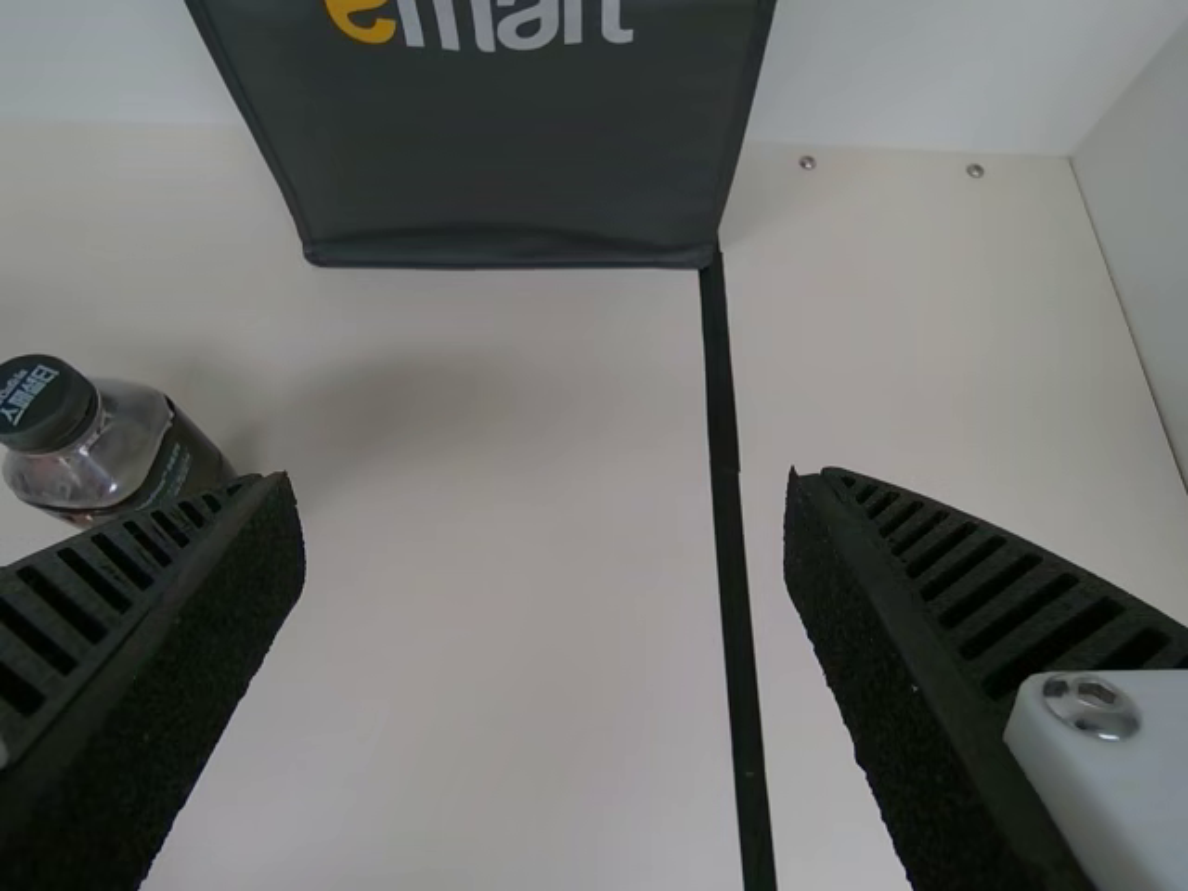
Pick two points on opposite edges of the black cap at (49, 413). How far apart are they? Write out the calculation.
Physical size ~ 3.9 cm
Edges: (49, 357), (49, 450)
Apparent size = 450 - 357 = 93 px
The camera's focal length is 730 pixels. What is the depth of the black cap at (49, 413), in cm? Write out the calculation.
Depth = focal length * physical size / apparent size = 730 * 3.9 / 93 = 30.6 cm
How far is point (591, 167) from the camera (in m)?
0.444
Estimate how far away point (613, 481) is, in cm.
46.3
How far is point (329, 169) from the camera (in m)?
0.448
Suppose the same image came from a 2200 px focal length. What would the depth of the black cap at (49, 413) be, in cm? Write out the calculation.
Depth = focal length * physical size / apparent size = 2200 * 3.9 / 93 = 92.3 cm
